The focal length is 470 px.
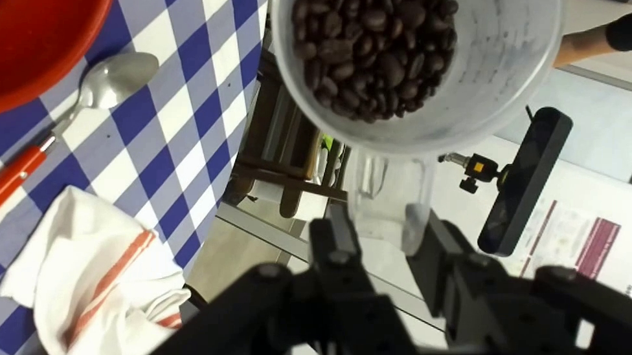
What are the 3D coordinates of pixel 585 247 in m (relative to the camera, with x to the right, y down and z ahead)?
(1.736, 0.459, 3.173)

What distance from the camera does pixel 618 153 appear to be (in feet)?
9.943

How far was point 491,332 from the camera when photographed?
102 mm

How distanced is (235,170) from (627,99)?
8.718 ft

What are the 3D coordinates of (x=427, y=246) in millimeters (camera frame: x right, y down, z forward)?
(35, 22, 151)

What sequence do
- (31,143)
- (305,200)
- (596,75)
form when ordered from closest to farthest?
(31,143) → (305,200) → (596,75)

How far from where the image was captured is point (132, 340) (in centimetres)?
44.9

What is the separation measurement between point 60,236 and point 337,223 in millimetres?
273

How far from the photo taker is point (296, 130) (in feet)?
4.403

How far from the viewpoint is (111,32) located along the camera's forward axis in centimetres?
32.4

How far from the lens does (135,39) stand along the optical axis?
1.138 feet

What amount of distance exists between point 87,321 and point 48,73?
0.244 metres

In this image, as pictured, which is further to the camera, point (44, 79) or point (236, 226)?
point (236, 226)

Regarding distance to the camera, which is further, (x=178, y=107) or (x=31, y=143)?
(x=178, y=107)

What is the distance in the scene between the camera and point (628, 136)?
2.988 m

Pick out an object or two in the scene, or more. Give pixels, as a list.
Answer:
- clear jug [491,74]

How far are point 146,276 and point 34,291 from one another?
0.447 feet

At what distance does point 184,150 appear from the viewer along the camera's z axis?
464mm
